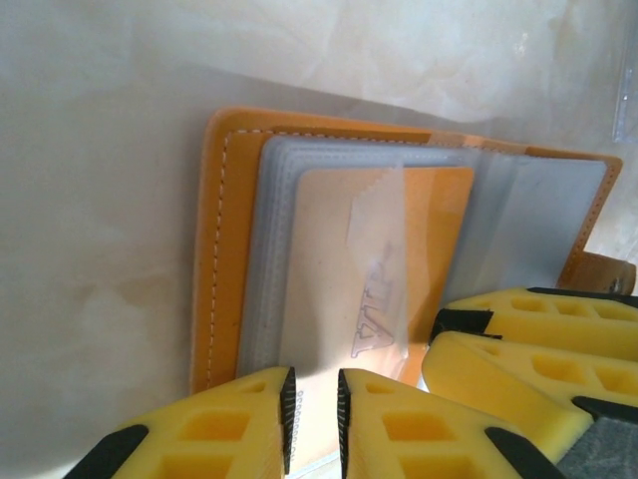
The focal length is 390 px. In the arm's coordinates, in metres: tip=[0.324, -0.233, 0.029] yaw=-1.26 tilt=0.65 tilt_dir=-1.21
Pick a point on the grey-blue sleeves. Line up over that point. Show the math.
Grey-blue sleeves: pixel (273, 230)
Going straight down, the gripper lands at: (306, 376)
Offset right in the image ≈ -0.007 m
Offset up in the image ≈ 0.040 m
Image right, in the arm's axes = (cos(yaw), sin(yaw)) = (cos(-1.26), sin(-1.26)) = (0.306, -0.952)
Image up, in the arm's axes = (-sin(yaw), cos(yaw)) = (0.952, 0.306)
Move = offset right · image right + offset up · image up = -0.007 · (0.306, -0.952) + 0.040 · (0.952, 0.306) = (0.036, 0.019) m
New position = tip + move = (0.324, -0.233) + (0.036, 0.019) = (0.360, -0.214) m
Distance to move = √(0.036² + 0.019²) = 0.041 m
Lined up to begin with (within 0.02 m)? 0.041 ≥ 0.02, so no
